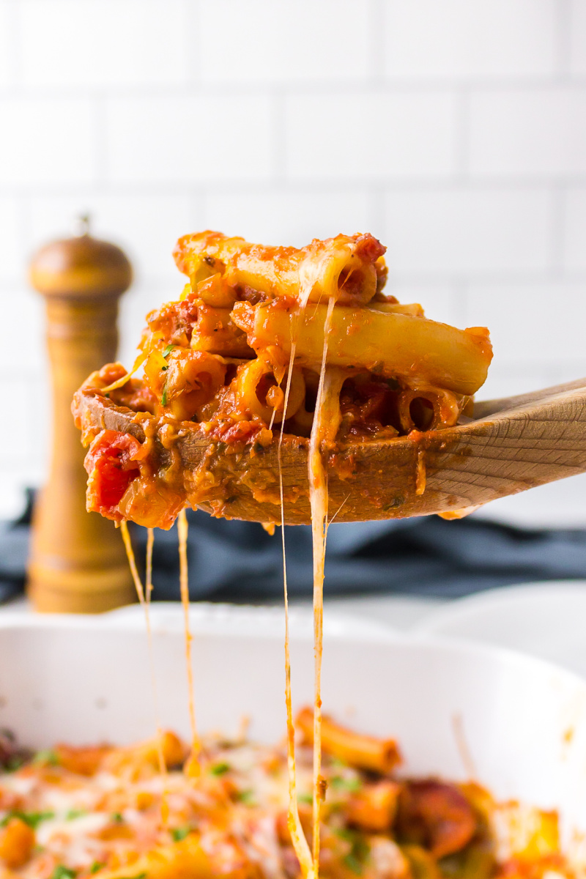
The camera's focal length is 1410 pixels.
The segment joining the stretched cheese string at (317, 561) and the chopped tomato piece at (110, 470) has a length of fifty-eight millimetres.
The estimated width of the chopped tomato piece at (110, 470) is fourteen millimetres.
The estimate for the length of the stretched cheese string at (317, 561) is one hundred forty-four millimetres.
